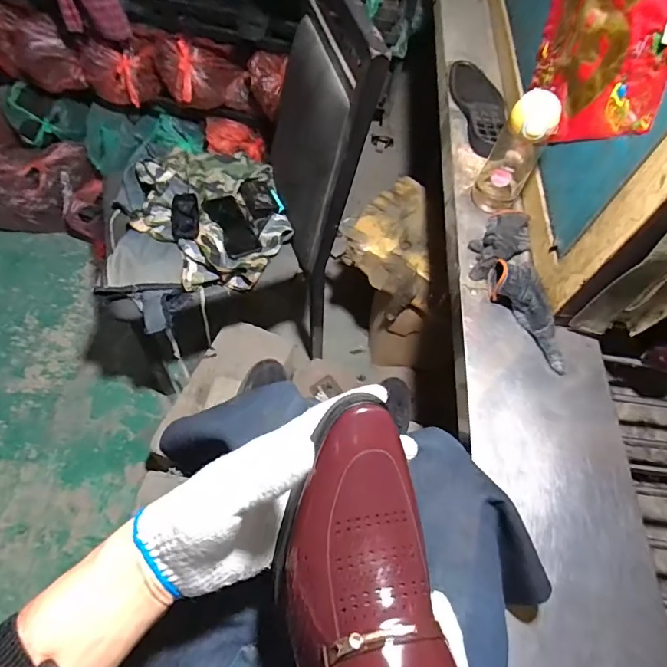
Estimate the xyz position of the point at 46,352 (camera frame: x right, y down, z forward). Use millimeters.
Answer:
(-844, 55, 1333)

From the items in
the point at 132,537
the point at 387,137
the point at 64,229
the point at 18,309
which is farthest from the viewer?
the point at 387,137

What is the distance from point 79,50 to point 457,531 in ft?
5.514

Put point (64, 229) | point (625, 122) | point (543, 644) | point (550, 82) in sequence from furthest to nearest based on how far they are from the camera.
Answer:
point (64, 229) > point (550, 82) > point (625, 122) > point (543, 644)

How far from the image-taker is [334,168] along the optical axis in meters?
0.819

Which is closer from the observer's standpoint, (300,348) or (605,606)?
(605,606)

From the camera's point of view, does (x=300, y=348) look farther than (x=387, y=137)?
No

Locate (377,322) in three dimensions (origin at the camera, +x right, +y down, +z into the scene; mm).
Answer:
(129, -32, 1325)

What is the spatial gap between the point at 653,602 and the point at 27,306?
1633 mm

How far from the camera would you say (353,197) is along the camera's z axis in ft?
6.779

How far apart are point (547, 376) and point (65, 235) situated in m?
1.588

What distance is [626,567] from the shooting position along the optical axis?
523 mm

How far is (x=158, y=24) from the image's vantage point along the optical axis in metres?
1.490

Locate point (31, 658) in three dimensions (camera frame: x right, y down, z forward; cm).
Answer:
(-17.4, 18.7, 26.0)

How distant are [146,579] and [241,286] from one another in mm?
754

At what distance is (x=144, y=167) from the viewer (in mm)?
1042

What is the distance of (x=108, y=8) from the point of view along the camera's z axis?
1.184 m

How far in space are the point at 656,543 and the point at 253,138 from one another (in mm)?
1447

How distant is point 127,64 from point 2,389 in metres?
1.009

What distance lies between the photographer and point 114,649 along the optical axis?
11.05 inches

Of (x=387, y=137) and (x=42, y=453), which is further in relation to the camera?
(x=387, y=137)

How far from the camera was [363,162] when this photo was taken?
6.662ft

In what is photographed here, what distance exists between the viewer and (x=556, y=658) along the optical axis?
0.476 metres
